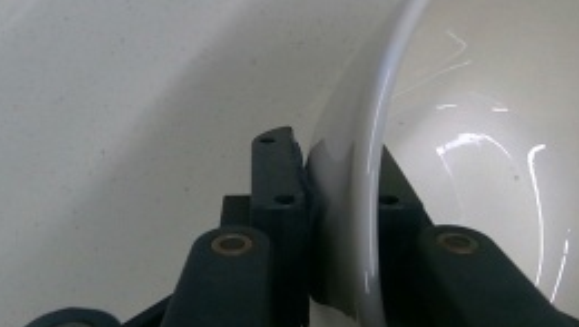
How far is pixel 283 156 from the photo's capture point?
98 millimetres

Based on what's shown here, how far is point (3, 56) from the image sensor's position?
128 mm

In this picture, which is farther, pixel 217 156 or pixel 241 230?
pixel 217 156

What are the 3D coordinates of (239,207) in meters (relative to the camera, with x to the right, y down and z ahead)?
(-0.010, 0.009, 0.091)

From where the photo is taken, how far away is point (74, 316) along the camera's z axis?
6.2 cm

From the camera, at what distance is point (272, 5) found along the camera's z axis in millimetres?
143

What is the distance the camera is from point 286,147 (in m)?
0.103

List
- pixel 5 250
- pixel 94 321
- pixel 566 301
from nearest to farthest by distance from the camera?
pixel 94 321 → pixel 5 250 → pixel 566 301

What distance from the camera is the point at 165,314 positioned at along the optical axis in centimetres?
5.9

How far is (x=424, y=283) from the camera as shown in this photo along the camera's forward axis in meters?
0.071

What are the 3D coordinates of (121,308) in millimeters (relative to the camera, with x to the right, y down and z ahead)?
(-47, 40, 132)

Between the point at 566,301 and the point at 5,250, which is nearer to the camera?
the point at 5,250

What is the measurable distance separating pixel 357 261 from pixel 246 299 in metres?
0.020

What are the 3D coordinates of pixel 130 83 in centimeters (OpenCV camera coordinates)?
(-4.4, -2.2, 13.4)

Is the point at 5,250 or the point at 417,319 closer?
the point at 417,319

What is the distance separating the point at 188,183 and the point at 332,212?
0.064m

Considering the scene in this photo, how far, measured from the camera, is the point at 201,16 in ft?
0.456

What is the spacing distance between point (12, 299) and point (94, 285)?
0.022m

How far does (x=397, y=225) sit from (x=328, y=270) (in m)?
0.014

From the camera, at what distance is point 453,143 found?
13.7 centimetres

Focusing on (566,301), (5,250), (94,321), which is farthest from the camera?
(566,301)

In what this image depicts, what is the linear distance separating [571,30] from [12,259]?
15.1 cm
